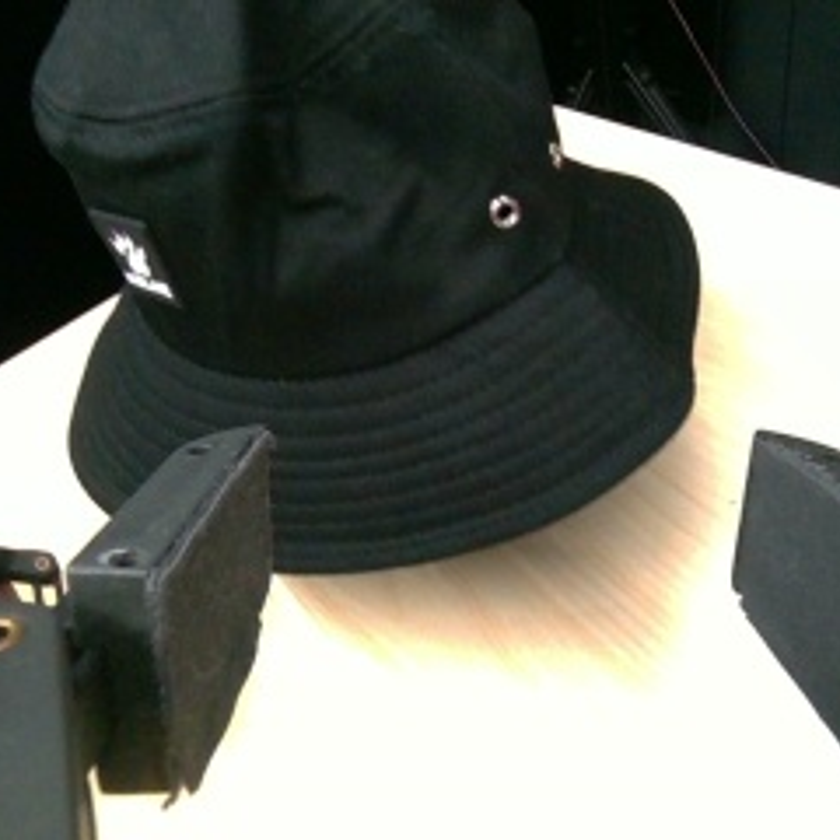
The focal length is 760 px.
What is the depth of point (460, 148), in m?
0.217
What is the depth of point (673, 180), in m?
0.509
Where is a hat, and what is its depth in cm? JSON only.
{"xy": [390, 330], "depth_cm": 23.2}
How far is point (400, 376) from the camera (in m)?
0.239
